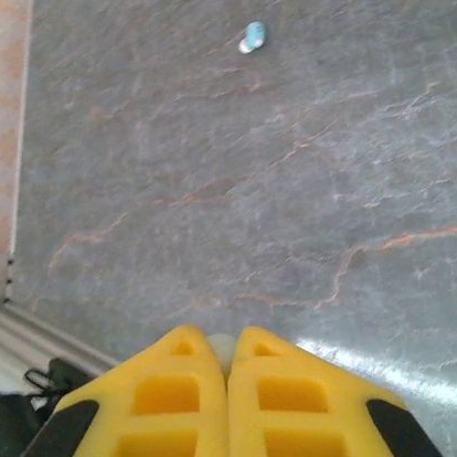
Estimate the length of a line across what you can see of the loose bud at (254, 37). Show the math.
Physical size ~ 2.8 cm
Opposite edges: (247, 53), (261, 22)
Apparent size = sqrt((261 - 247)**2 + (53 - 22)**2) = 34 px
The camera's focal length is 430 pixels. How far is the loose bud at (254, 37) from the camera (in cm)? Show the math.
Distance from the camera = focal length * physical size / apparent size = 430 * 2.8 / 34 = 35.4 cm
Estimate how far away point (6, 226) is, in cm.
70.2
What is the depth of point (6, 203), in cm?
69.8
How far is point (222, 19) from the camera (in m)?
0.398
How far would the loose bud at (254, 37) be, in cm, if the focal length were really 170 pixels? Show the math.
Distance from the camera = focal length * physical size / apparent size = 170 * 2.8 / 34 = 14.0 cm
